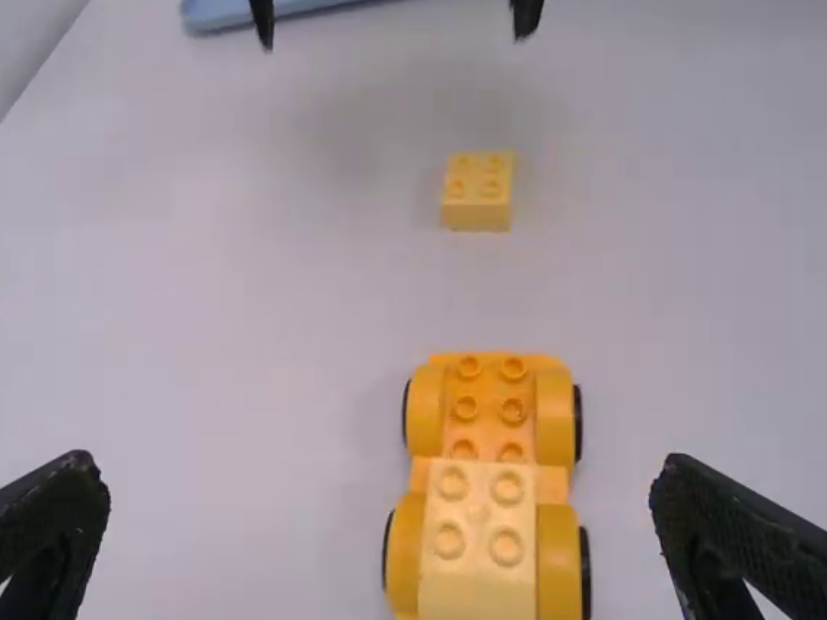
[request] Identify whether the pale yellow block at (477, 565) is left or right of the gripper in the image. Tell me briefly.
[reply] Right, I think.
[request] What's the vertical misalignment between the gripper heading and the pale yellow block at (477, 565), seen in the wrist cam? Round it. Tell me briefly.
[reply] Jog 7cm down.
[request] What's the depth of the pale yellow block at (477, 565) in this frame? Round it. Tell me briefly.
[reply] I'd say 15cm.
